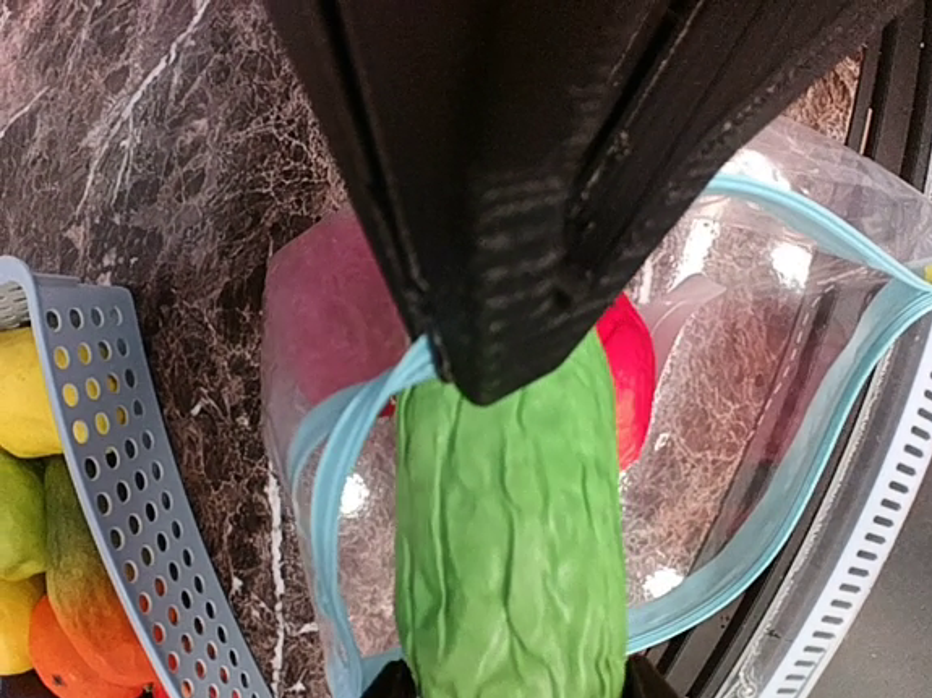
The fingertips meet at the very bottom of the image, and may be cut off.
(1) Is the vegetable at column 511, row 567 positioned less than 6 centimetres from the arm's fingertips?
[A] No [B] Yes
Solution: [B] Yes
